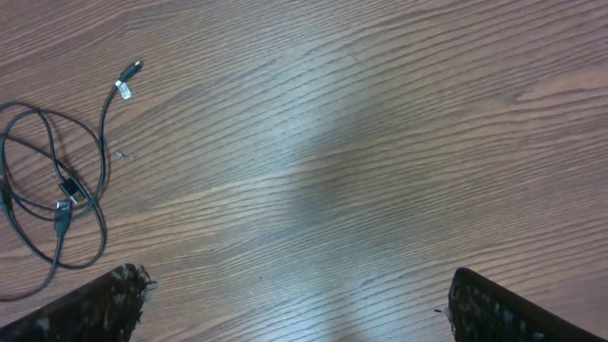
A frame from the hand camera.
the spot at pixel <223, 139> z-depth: 0.364 metres
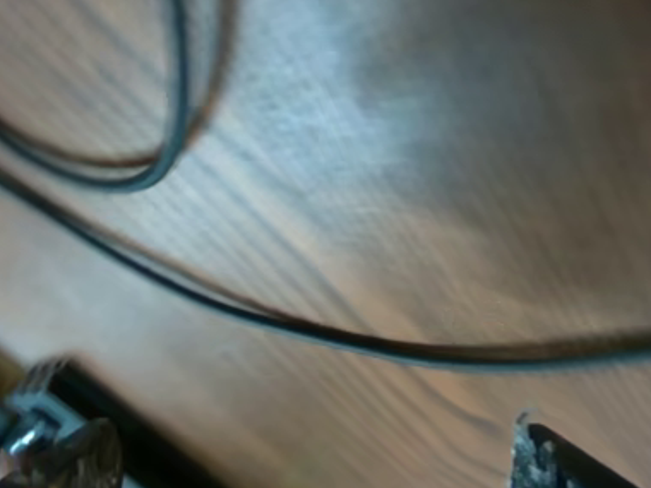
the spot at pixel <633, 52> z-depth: 0.074 metres
